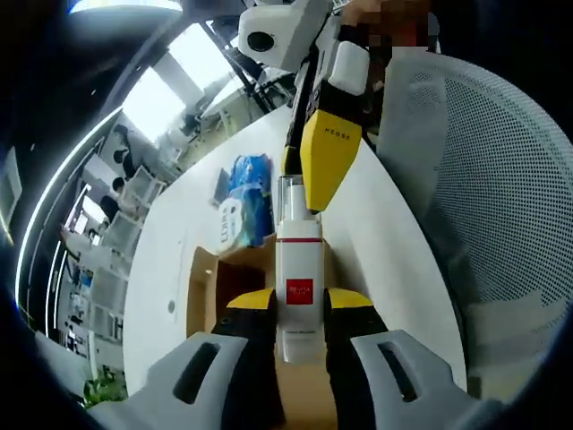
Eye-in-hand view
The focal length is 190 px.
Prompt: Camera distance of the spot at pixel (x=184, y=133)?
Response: 387.1cm

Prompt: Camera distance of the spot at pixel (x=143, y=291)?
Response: 51.1cm

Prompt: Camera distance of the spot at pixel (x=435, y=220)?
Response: 22.9cm

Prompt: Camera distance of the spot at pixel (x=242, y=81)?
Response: 83.1cm

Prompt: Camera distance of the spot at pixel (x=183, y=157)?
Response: 356.1cm

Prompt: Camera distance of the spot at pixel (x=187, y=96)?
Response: 372.2cm

